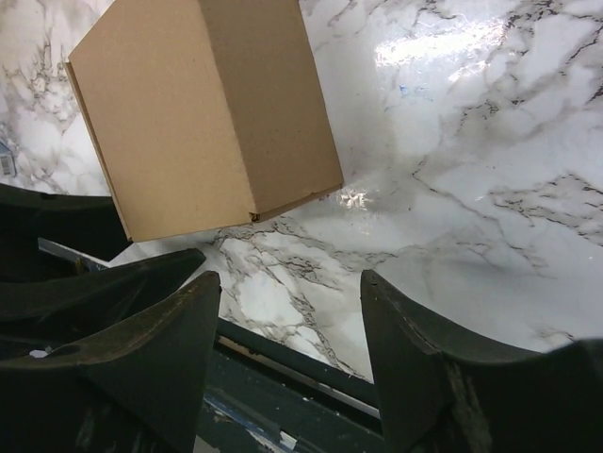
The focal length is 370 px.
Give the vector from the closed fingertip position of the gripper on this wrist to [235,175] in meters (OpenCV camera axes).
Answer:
(-0.020, -0.040, -0.010)

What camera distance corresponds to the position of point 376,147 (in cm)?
16.6

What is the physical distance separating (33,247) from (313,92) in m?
0.20

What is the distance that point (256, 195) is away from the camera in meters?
0.14

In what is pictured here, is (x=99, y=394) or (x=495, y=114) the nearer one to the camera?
(x=99, y=394)

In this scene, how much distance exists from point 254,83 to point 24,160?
0.48m

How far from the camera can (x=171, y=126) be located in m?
0.15

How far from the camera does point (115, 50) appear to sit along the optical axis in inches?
6.34

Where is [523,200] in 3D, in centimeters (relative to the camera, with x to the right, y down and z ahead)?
(8.1, -1.0, 13.5)

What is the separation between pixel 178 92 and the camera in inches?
5.69

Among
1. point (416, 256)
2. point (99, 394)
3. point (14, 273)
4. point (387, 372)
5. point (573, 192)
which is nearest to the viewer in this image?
point (99, 394)

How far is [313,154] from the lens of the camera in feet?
0.54

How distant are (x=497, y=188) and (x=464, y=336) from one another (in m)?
0.08

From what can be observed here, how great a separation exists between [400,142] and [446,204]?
0.105 feet

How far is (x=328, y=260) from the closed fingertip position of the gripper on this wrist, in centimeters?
5.7

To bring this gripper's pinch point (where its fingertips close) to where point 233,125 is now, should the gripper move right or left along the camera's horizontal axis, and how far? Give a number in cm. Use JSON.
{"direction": "left", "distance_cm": 1.9}

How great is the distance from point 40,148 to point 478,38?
0.47 meters

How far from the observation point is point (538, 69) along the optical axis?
0.397 ft

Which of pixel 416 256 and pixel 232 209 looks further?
pixel 416 256

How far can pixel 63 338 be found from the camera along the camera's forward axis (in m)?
0.20

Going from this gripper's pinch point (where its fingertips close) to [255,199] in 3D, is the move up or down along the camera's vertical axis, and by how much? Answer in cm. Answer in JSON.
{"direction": "up", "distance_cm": 3.0}

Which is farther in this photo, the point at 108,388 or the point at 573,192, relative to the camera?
the point at 573,192

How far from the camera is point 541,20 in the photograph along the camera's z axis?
0.384 feet

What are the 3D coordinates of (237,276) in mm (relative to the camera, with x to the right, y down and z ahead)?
(-46, 34, 260)

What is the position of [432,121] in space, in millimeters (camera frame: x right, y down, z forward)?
(51, -43, 147)

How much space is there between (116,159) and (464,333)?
0.591ft

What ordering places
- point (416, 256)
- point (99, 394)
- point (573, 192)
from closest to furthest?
point (99, 394), point (573, 192), point (416, 256)
